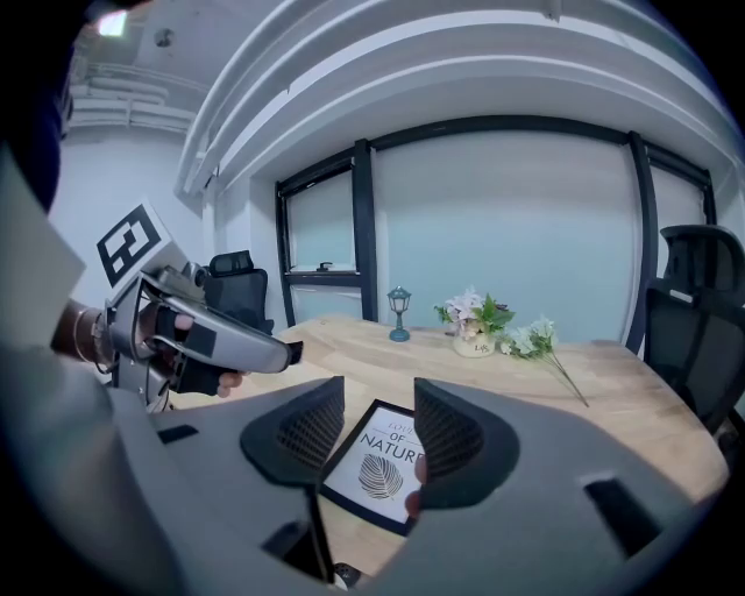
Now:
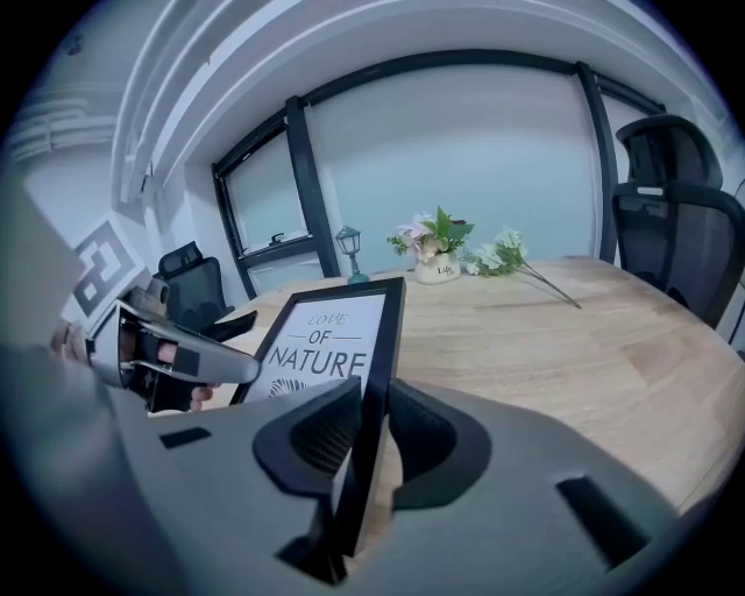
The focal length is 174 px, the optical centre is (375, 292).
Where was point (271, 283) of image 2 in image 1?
[311, 305]
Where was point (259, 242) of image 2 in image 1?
[306, 264]
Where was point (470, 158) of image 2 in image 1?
[520, 228]
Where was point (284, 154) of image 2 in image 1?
[346, 192]
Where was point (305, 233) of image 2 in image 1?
[353, 268]
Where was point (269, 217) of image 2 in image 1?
[321, 244]
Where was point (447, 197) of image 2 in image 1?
[492, 262]
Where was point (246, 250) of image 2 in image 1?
[293, 268]
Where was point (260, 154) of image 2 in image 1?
[323, 185]
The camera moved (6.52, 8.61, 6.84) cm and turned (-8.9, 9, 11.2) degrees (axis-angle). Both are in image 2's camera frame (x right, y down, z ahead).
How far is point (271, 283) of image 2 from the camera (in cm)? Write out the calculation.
Match in image 1: (311, 305)
Lens distortion: too large to triangulate
Estimated depth ≈ 132.4 cm
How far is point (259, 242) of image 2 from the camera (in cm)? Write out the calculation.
Match in image 1: (306, 264)
Lens distortion: too large to triangulate
Estimated depth ≈ 121.6 cm
